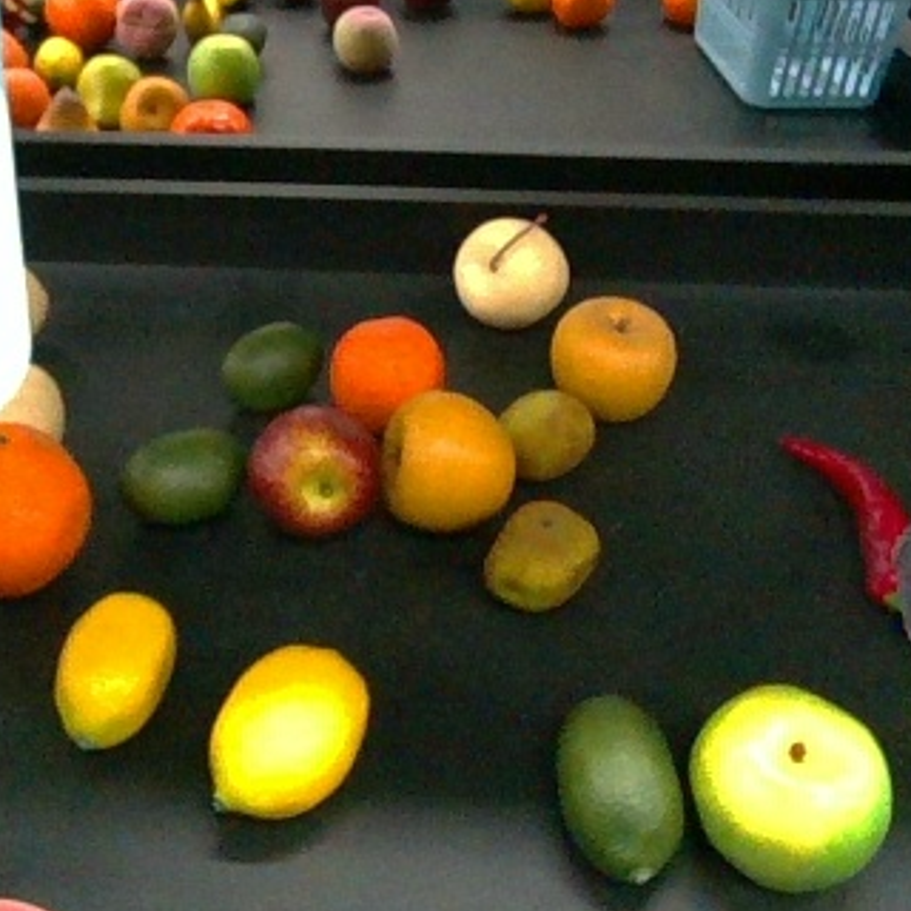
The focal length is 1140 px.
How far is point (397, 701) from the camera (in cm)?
59.9
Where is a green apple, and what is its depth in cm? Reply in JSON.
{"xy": [790, 784], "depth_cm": 49.5}
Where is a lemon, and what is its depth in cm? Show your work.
Position in the image: (288, 730)
Endpoints: (288, 647), (288, 818)
Size in pixels = 818 - 647 = 171 px
True size ≈ 7.7 cm
Depth = focal length * true size / size in pixels = 1140 * 7.7 / 171 = 51.3 cm
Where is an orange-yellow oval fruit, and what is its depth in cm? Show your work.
Position in the image: (115, 667)
Endpoints: (87, 751), (139, 594)
Size in pixels = sqrt((139 - 87)^2 + (751 - 594)^2) = 165 px
True size ≈ 8.1 cm
Depth = focal length * true size / size in pixels = 1140 * 8.1 / 165 = 56.0 cm
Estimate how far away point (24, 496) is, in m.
0.624
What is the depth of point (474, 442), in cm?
68.4
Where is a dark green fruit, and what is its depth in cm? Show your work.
Position in the image: (619, 784)
Endpoints: (558, 805), (674, 776)
Size in pixels = sqrt((674 - 558)^2 + (805 - 776)^2) = 120 px
True size ≈ 5.5 cm
Depth = focal length * true size / size in pixels = 1140 * 5.5 / 120 = 52.2 cm
